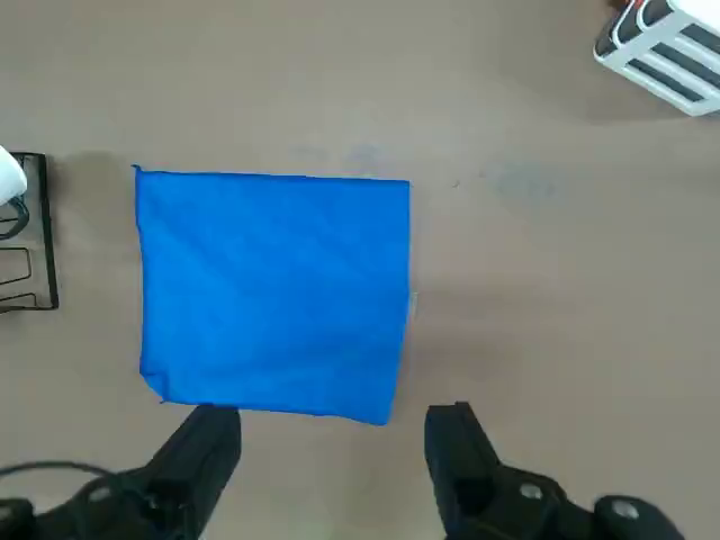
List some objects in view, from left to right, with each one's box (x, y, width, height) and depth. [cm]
- black wire rack: [0, 153, 60, 161]; 63.9 cm
- blue cloth: [136, 168, 274, 256]; 61.9 cm
- white plastic basket: [594, 0, 126, 116]; 46.4 cm

